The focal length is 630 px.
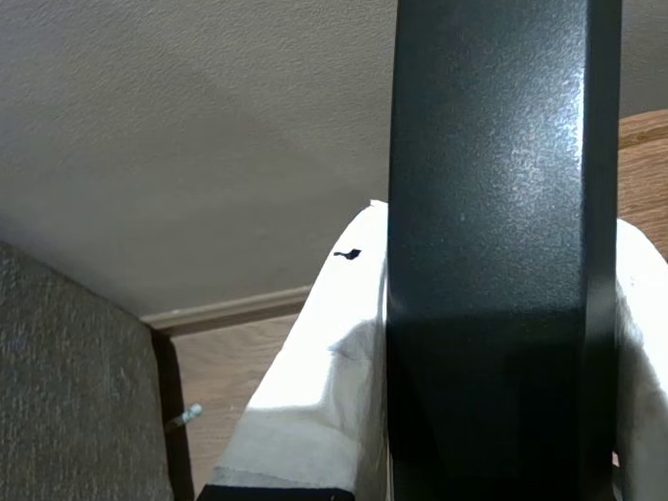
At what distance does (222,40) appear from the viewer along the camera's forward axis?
1.301 feet

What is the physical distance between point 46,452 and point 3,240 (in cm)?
19.9

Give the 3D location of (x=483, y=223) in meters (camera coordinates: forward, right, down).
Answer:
(0.086, 0.021, -0.004)

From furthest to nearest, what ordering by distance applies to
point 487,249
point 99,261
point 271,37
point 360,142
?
point 99,261 > point 360,142 > point 271,37 > point 487,249

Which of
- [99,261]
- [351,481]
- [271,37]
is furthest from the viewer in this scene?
[99,261]

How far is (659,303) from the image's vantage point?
8.0cm

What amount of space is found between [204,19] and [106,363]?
0.443m

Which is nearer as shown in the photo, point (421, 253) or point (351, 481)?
point (351, 481)

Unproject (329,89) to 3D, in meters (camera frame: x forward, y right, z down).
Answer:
(0.457, -0.002, -0.115)

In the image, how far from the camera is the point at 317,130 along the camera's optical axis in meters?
0.505

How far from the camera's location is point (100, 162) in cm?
51.0

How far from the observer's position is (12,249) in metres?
0.580

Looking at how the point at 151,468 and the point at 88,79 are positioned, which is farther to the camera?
the point at 151,468

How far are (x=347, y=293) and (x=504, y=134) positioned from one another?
0.104ft

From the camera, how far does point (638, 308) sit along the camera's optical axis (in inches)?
3.14

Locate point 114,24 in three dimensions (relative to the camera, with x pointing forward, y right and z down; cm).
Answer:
(37.5, -12.1, -12.6)

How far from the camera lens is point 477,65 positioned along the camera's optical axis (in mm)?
87

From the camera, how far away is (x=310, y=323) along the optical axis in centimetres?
8.6

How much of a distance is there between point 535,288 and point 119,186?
0.512 m

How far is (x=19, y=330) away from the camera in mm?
557

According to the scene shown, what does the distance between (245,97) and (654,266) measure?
39.7 centimetres

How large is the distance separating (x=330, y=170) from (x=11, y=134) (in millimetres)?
242

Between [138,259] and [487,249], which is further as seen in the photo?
[138,259]
